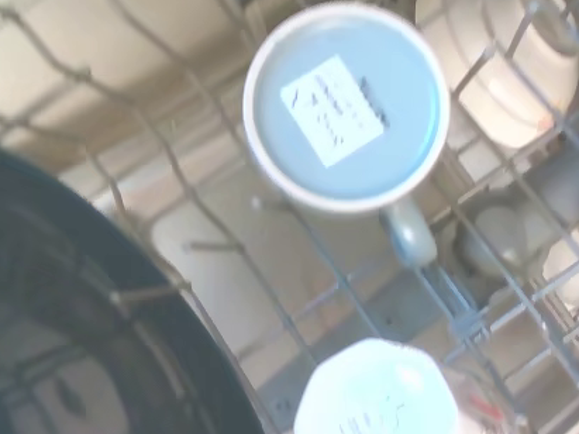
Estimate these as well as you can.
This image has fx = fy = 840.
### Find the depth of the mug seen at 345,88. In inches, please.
12 inches

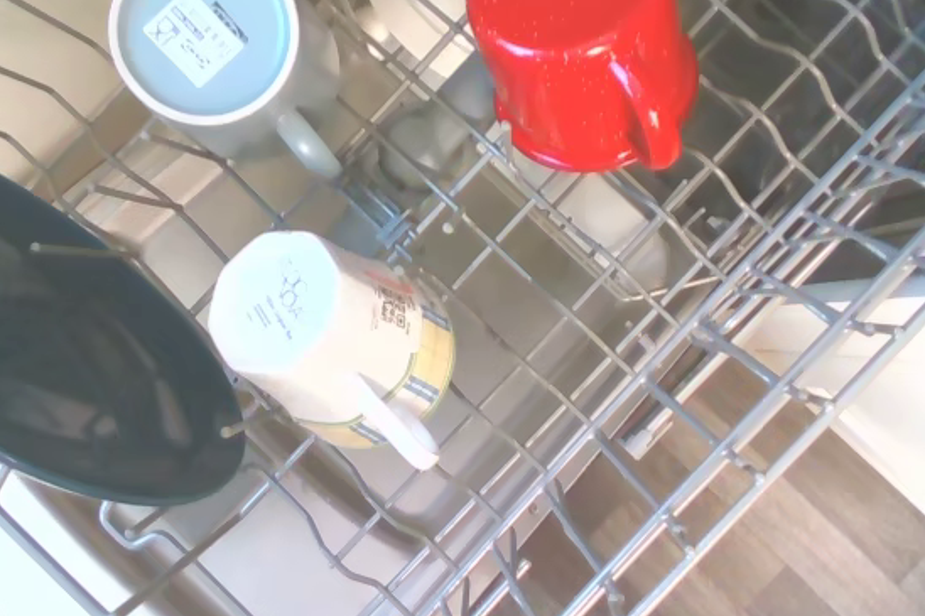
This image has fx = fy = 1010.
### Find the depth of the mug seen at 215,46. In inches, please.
16 inches

